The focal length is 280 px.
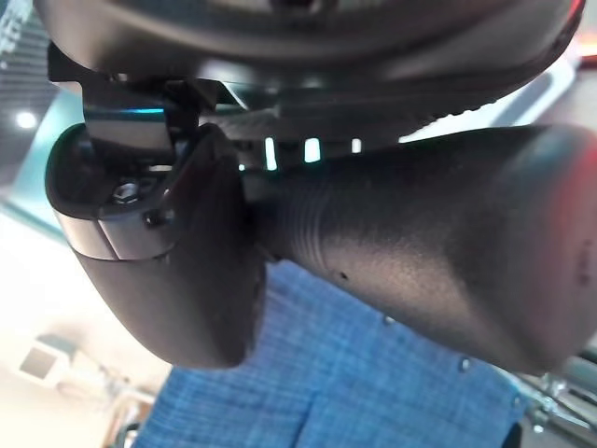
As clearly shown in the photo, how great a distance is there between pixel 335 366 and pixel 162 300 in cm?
20.7

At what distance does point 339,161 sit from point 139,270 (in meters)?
0.051

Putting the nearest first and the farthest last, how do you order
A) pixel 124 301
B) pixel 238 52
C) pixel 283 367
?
pixel 238 52
pixel 124 301
pixel 283 367

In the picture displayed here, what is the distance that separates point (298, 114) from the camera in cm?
6.4

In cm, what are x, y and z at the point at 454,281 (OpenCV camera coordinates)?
(2.5, 0.8, 4.5)

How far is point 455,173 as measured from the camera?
4.6cm

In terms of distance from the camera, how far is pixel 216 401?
188 mm

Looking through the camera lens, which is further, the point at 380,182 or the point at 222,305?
the point at 222,305

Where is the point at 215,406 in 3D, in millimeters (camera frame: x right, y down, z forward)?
(-54, 115, 187)

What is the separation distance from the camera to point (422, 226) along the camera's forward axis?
1.91 inches

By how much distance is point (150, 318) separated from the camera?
0.072m

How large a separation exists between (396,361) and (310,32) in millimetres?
284

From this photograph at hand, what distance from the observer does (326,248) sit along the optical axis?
0.065 metres

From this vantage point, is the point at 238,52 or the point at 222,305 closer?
the point at 238,52

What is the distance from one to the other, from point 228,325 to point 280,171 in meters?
0.047

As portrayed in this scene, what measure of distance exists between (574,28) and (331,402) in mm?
260

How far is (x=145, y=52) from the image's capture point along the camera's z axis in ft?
0.155

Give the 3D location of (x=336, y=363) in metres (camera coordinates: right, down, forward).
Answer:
(0.033, 0.111, 0.239)

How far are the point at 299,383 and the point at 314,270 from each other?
7.38 inches

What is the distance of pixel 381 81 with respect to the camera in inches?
2.07

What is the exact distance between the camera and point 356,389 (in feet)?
0.811

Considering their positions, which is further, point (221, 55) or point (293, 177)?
point (293, 177)

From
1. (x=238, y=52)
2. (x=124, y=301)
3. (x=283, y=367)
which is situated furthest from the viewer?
(x=283, y=367)
